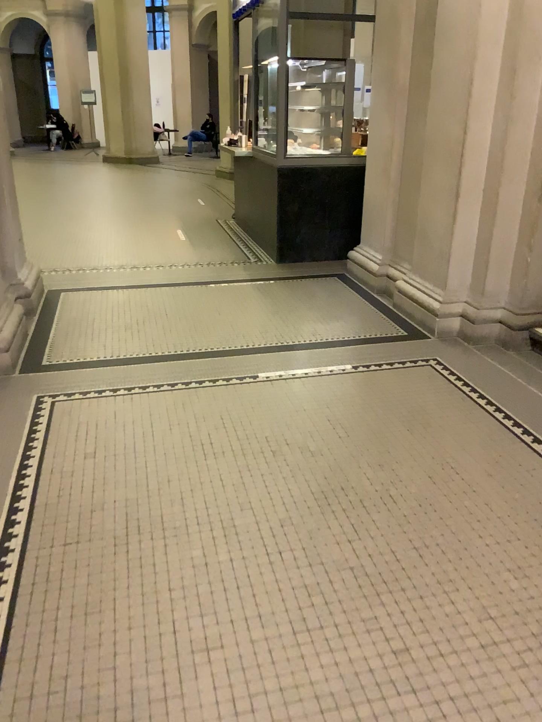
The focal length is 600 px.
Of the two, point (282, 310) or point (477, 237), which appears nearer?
point (477, 237)

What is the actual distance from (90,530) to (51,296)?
3.01 metres

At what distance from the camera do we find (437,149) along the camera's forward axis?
4297 mm

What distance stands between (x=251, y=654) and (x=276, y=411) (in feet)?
4.99

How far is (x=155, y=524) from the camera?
2.28 m

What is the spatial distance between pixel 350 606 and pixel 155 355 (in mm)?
2269

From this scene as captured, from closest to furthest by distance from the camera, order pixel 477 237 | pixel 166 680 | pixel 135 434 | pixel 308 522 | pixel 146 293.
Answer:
pixel 166 680 → pixel 308 522 → pixel 135 434 → pixel 477 237 → pixel 146 293

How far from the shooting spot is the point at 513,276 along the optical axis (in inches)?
154

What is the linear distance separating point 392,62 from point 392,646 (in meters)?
4.56

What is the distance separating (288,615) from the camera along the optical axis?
1881mm

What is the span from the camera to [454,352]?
3920 mm

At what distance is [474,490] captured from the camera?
2518 millimetres

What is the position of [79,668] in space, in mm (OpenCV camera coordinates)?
(-536, 887, 1690)

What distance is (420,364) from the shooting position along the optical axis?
376 cm

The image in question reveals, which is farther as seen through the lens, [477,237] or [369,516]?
[477,237]

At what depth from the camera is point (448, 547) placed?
7.18 ft

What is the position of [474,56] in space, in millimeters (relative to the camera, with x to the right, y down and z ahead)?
(1213, -1763, 3568)

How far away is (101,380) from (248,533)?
1.61 meters

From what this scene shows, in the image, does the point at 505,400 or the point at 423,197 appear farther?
the point at 423,197

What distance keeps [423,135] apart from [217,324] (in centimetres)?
209

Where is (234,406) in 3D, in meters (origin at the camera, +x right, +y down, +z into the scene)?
(-0.19, 0.28, 3.20)

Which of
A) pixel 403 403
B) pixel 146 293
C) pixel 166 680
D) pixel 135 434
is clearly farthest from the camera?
pixel 146 293

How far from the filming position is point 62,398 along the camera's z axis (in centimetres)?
329
